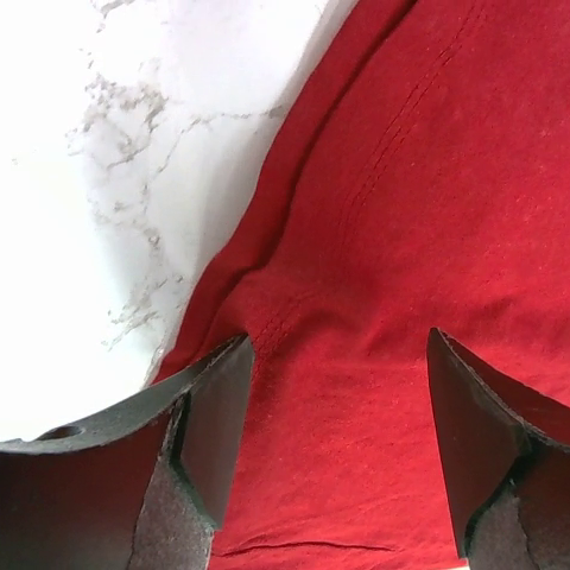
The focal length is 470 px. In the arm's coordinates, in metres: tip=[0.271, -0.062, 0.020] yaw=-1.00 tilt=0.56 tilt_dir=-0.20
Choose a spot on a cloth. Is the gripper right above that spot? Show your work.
Cloth: at (488, 171)
Spot straight below the gripper: (328, 335)
Gap right in the image ≈ 0.058 m
Gap up in the image ≈ 0.048 m
Image right, in the arm's axes = (cos(yaw), sin(yaw)) = (cos(-1.00), sin(-1.00)) = (0.540, -0.841)
Image up, in the arm's axes = (-sin(yaw), cos(yaw)) = (0.841, 0.540)
Move = gap right × image right + gap up × image up = 0.058 × (0.540, -0.841) + 0.048 × (0.841, 0.540) = (0.072, -0.023) m
Goal = tip + move = (0.271, -0.062) + (0.072, -0.023) = (0.343, -0.085) m
Distance to move = √(0.072² + (-0.023)²) = 0.076 m
Lined up (within 0.02 m)? 0.076 ≥ 0.02, so no
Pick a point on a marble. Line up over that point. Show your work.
Marble: at (118, 121)
Spot straight below the gripper: (328, 335)
Gap right in the image ≈ -0.049 m
Gap up in the image ≈ 0.070 m
Image right, in the arm's axes = (cos(yaw), sin(yaw)) = (cos(-1.00), sin(-1.00)) = (0.540, -0.841)
Image up, in the arm's axes = (-sin(yaw), cos(yaw)) = (0.841, 0.540)
Move = gap right × image right + gap up × image up = -0.049 × (0.540, -0.841) + 0.070 × (0.841, 0.540) = (0.032, 0.079) m
Goal = tip + move = (0.271, -0.062) + (0.032, 0.079) = (0.303, 0.017) m
Distance to move = √(0.032² + 0.079²) = 0.085 m
Already lined up (within 0.02 m)? 0.085 ≥ 0.02, so no
